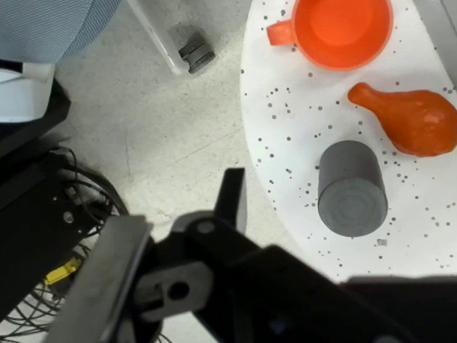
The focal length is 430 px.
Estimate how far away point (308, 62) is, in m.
0.300
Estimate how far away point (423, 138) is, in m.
0.282
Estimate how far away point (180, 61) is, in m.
0.809
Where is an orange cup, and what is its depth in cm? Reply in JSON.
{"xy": [342, 19], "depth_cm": 28.4}
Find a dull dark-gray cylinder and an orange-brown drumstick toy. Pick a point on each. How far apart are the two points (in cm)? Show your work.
Dull dark-gray cylinder: pixel (352, 188), depth ~ 26.3 cm
Orange-brown drumstick toy: pixel (415, 118), depth ~ 27.8 cm
Difference across the image ~ 6.1 cm
Depth difference = 27.8 - 26.3 = 1.5 cm
Straight-line distance = sqrt(difference across the image**2 + depth difference**2) = sqrt(6.1**2 + 1.5**2) = 6.3 cm
